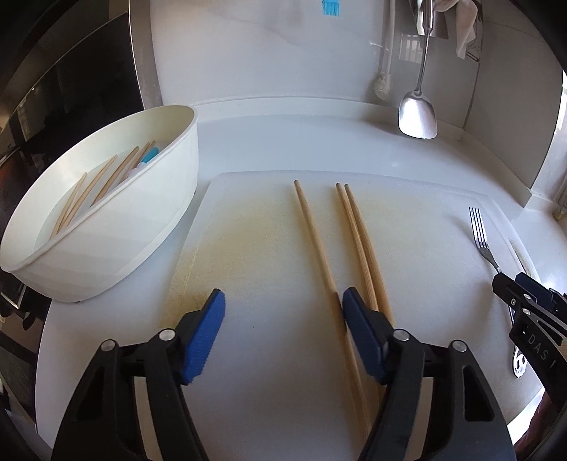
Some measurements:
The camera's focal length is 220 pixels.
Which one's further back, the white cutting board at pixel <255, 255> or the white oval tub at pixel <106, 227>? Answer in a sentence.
Of the two, the white cutting board at pixel <255, 255> and the white oval tub at pixel <106, 227>, the farther is the white cutting board.
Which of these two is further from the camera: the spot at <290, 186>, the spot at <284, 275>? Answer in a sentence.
In terms of distance to the camera, between the spot at <290, 186> and the spot at <284, 275> the larger belongs to the spot at <290, 186>.
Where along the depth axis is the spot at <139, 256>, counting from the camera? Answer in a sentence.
The camera's distance to the spot at <139, 256> comes out to 5.6 in.
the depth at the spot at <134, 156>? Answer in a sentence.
Judging by eye, the spot at <134, 156> is 9.8 in from the camera.
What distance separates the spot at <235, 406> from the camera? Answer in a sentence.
From the lens, the spot at <235, 406> is about 3.4 in away.
